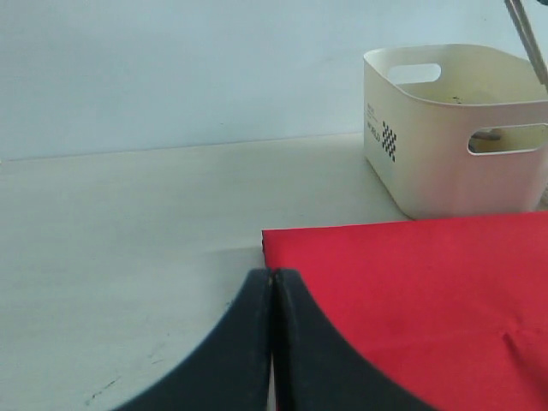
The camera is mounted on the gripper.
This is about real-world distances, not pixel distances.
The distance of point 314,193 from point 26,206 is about 14.2 in.
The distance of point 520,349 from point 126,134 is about 22.1 in.
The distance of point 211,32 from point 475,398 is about 20.4 in.
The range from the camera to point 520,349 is 12.4 in.
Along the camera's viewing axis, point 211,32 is 23.2 in out.
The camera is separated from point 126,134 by 25.5 in.
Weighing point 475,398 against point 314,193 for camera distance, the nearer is point 475,398.
